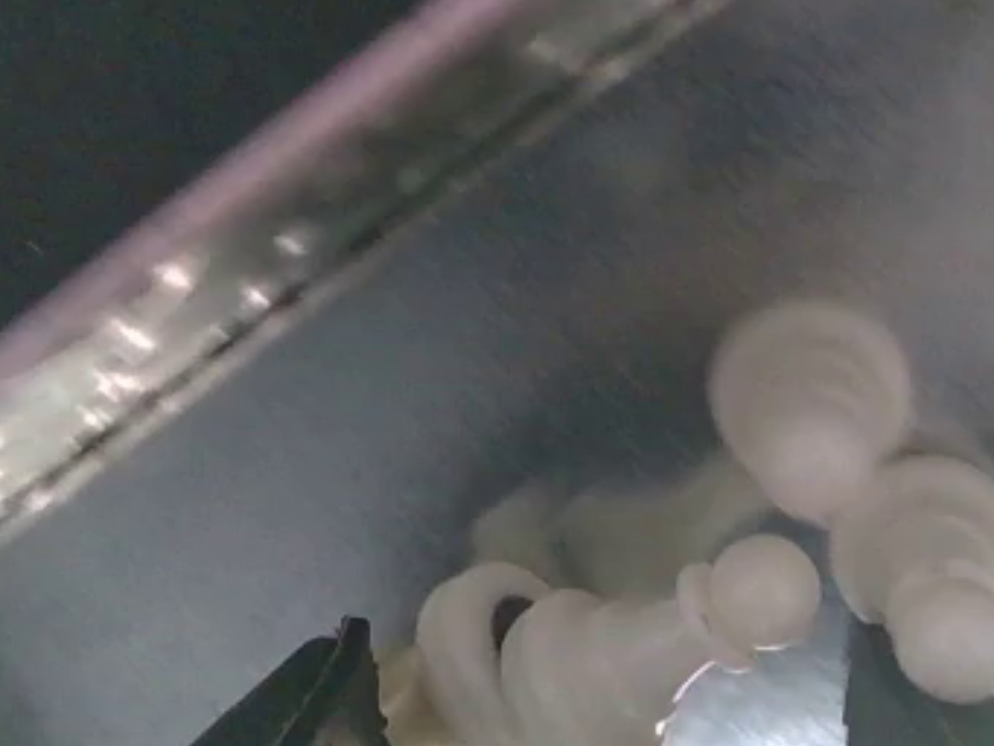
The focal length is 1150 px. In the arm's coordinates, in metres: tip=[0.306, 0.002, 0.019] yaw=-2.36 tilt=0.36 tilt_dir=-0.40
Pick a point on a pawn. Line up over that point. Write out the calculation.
Pawn: pixel (599, 674)
Where the gripper would land: (616, 697)
Gap right in the picture ≈ -0.001 m
Gap up in the picture ≈ 0.003 m
Picture right, in the arm's axes = (cos(yaw), sin(yaw)) = (cos(-2.36), sin(-2.36)) = (-0.710, -0.704)
Picture up, in the arm's axes = (-sin(yaw), cos(yaw)) = (0.704, -0.710)
Move = gap right × picture right + gap up × picture up = -0.001 × (-0.710, -0.704) + 0.003 × (0.704, -0.710) = (0.003, -0.001) m
Goal = tip + move = (0.306, 0.002) + (0.003, -0.001) = (0.309, 0.001) m
Distance to move = √(0.003² + (-0.001)²) = 0.003 m
Lined up to begin with (within 0.02 m)? 0.003 < 0.02, so yes
